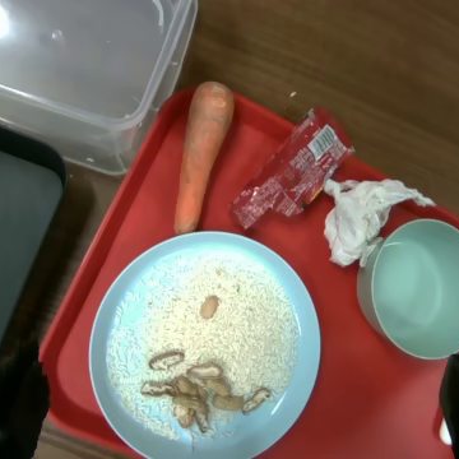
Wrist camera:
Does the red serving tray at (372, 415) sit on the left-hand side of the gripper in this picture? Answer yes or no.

No

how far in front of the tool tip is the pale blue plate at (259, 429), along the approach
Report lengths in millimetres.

162

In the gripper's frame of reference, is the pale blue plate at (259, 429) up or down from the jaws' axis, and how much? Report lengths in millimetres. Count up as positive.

-224

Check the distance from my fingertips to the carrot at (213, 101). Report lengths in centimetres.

27.4

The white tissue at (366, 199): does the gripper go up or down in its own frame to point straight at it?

down

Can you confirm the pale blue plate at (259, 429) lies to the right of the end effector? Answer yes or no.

Yes

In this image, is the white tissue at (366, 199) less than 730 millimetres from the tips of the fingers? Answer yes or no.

Yes

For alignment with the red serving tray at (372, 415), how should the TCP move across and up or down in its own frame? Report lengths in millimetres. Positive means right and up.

[118, -245]

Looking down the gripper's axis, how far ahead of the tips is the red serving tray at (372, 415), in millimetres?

194

